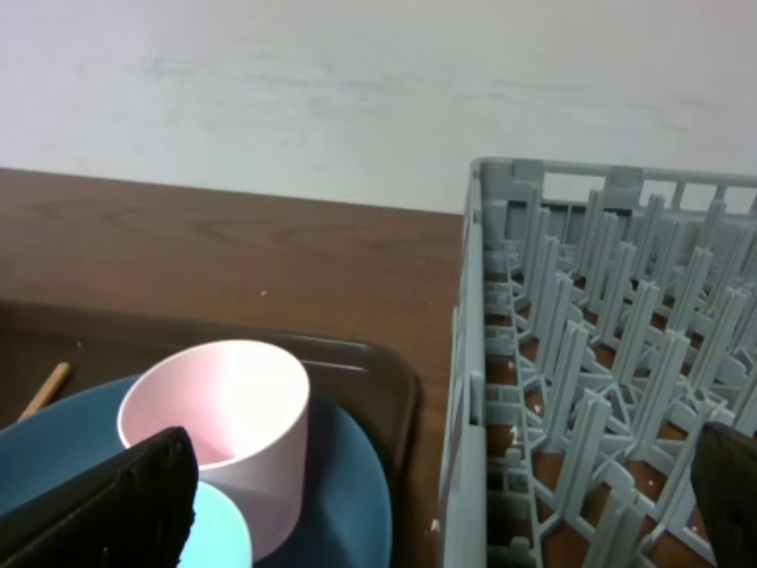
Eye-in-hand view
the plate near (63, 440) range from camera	25.1 cm
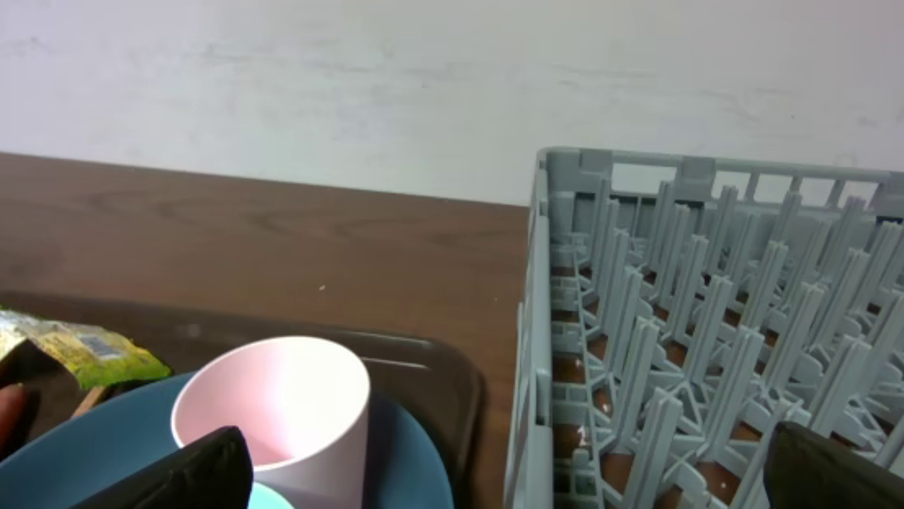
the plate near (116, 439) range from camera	25.2 cm
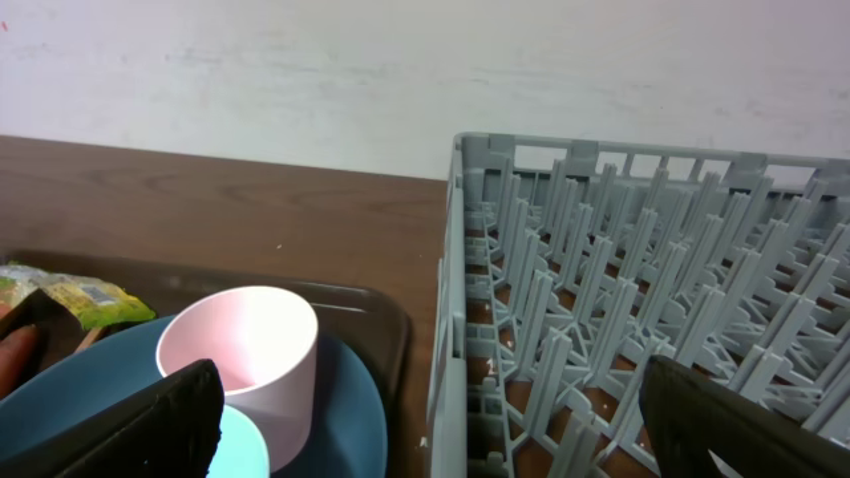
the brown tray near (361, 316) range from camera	35.8 cm
